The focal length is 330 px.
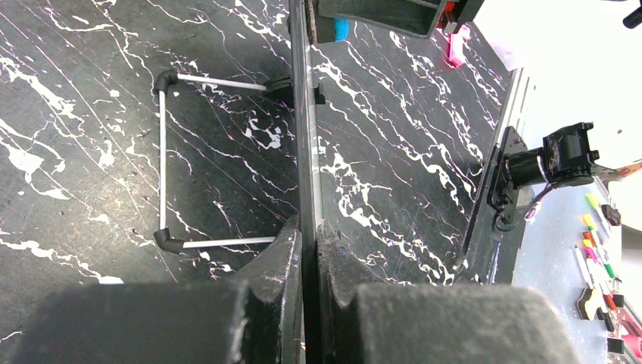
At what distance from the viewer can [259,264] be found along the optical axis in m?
0.09

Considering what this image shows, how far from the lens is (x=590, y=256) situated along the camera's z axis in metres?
0.74

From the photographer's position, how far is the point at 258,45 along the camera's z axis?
0.35 metres

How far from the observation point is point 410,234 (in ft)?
1.40

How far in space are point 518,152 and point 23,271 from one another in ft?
2.38

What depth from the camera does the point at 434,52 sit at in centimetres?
54.9

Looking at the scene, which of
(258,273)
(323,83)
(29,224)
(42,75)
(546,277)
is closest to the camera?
(258,273)

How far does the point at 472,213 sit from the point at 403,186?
0.16m

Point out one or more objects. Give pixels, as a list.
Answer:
- thin white-and-black wire stand (163, 159)

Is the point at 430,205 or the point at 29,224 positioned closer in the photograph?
the point at 29,224

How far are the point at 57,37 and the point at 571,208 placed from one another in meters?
0.94

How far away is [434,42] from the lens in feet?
1.82

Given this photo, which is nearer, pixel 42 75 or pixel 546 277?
pixel 42 75

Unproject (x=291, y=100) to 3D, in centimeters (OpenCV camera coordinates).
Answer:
(-2.6, -9.5, 36.8)

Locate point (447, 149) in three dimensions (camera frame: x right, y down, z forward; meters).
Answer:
(0.206, -0.055, 0.509)

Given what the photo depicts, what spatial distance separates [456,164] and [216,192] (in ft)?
1.26

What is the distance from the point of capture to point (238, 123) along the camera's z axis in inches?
12.66

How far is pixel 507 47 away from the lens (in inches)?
27.66
